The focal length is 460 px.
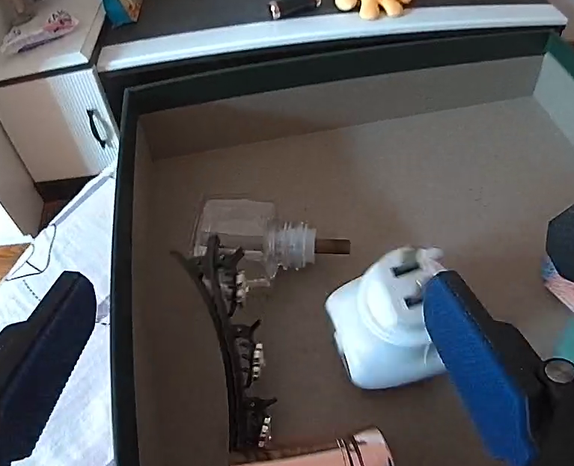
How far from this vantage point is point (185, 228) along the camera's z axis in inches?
9.36

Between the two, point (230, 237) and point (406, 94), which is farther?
point (406, 94)

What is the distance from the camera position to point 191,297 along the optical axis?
0.703ft

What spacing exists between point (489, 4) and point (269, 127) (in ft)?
3.327

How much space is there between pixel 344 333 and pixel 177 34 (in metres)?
0.951

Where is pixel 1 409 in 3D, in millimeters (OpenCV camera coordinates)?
(-48, 33, 65)

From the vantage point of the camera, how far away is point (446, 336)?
4.26 inches

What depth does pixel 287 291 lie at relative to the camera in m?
0.218

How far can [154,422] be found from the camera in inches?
6.40

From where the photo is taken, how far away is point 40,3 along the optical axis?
998mm

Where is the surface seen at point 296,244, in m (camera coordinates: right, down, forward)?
(0.004, 0.005, 0.209)

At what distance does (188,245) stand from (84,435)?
11.0 cm

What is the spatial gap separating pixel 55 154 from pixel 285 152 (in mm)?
993

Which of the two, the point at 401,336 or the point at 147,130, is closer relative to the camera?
the point at 401,336

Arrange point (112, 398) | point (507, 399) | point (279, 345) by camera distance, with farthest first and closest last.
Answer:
point (279, 345) > point (112, 398) > point (507, 399)

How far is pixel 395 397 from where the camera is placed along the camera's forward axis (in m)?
0.186

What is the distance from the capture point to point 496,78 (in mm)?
275

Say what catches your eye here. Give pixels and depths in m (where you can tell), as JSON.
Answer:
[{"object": "dark green box", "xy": [118, 331], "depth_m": 0.158}, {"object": "low cabinet", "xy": [326, 25], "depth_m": 0.924}, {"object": "black hair clip", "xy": [225, 331], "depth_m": 0.186}, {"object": "clear glass bottle", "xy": [258, 222]}]
